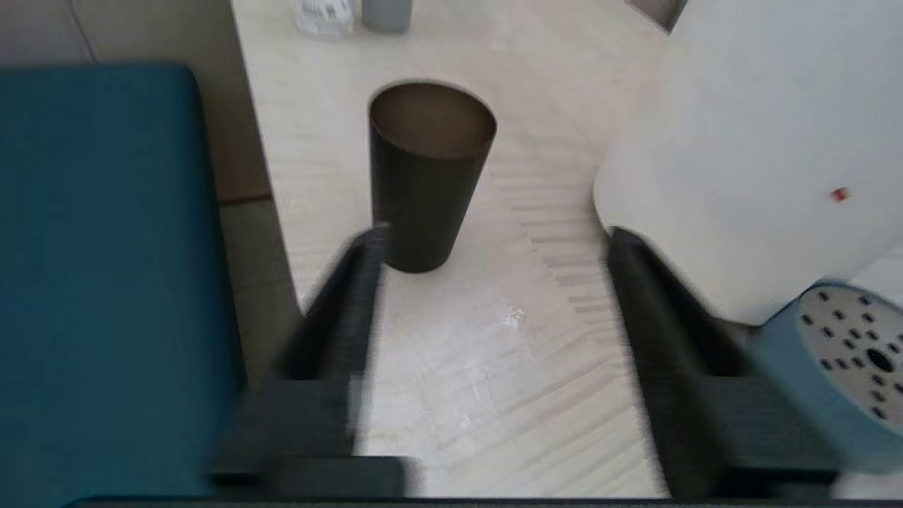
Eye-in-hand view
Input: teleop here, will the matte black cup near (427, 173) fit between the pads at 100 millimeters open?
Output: yep
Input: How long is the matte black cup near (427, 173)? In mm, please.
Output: 127 millimeters
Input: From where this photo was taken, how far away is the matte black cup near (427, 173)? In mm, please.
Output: 259 millimeters
